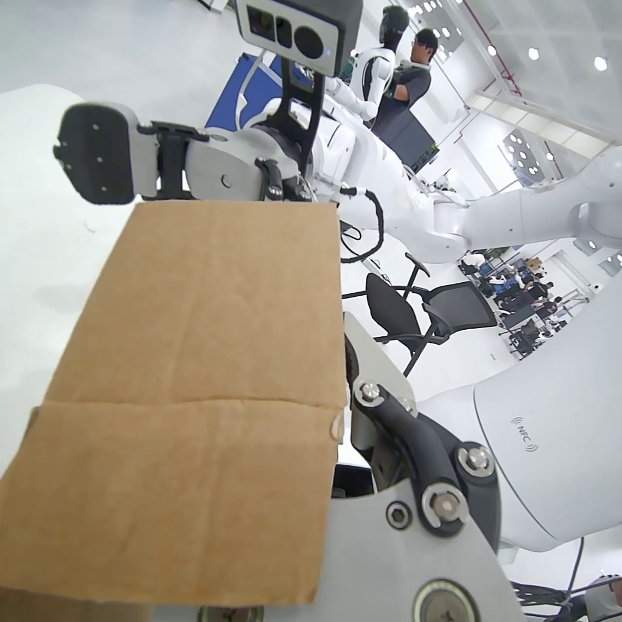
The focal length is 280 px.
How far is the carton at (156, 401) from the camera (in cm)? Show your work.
Actual size ≈ 6.8 cm
Edges: (44, 398), (341, 407)
Apparent size = √((341 − 44)² + (407 − 398)²) = 297 px
Depth = focal length × actual size ÷ apparent size = 280 × 6.8 ÷ 297 = 6.4 cm
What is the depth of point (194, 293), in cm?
8.0
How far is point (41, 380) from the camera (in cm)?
23.3
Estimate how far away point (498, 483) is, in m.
0.070
